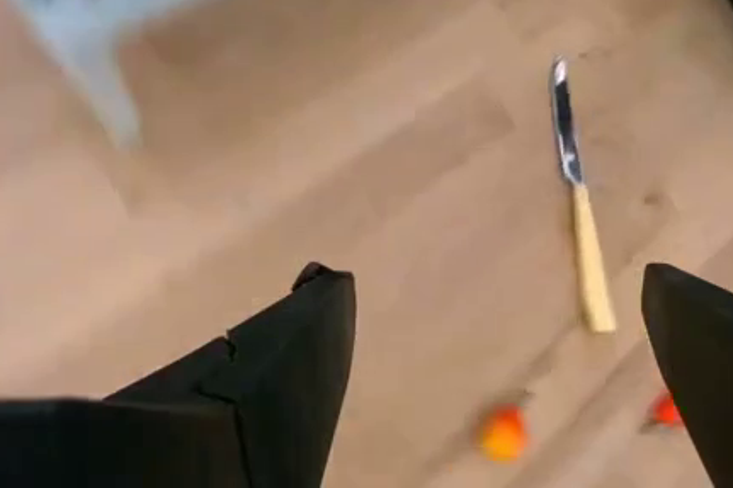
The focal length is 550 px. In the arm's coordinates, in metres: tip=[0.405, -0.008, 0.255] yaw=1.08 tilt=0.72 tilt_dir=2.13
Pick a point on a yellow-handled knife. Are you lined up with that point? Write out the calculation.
Yellow-handled knife: at (587, 244)
Where the gripper would land if it went straight down: (299, 318)
Gap right in the picture ~ 0.204 m
Gap up in the picture ~ 0.056 m
Picture right, in the arm's axes = (cos(yaw), sin(yaw)) = (cos(1.08), sin(1.08)) = (0.471, 0.882)
Picture up, in the arm's axes = (-sin(yaw), cos(yaw)) = (-0.882, 0.471)
Move = gap right * picture right + gap up * picture up = 0.204 * (0.471, 0.882) + 0.056 * (-0.882, 0.471) = (0.047, 0.206) m
New position = tip + move = (0.405, -0.008) + (0.047, 0.206) = (0.452, 0.198) m
Distance to move = sqrt(0.047**2 + 0.206**2) = 0.211 m
Lined up (within 0.02 m)? 0.211 >= 0.02, so no
